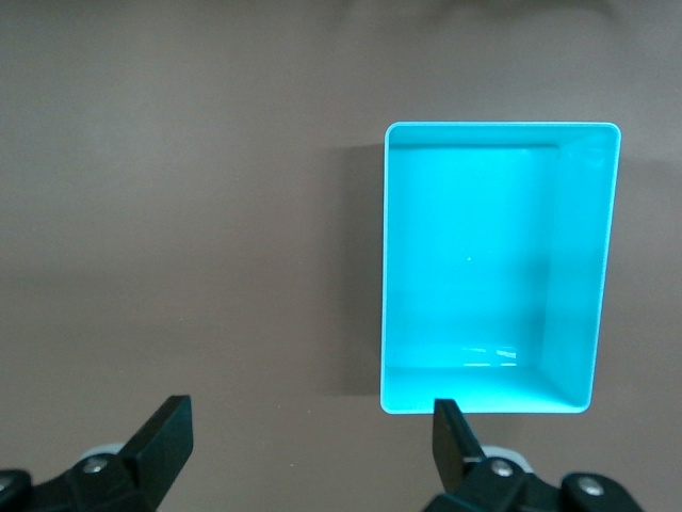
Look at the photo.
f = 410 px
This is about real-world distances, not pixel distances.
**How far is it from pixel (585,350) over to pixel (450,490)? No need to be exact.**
43 centimetres

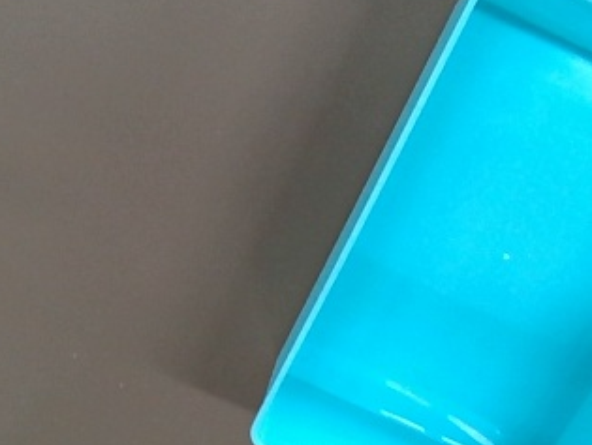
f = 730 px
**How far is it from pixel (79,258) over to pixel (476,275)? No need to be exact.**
29 centimetres

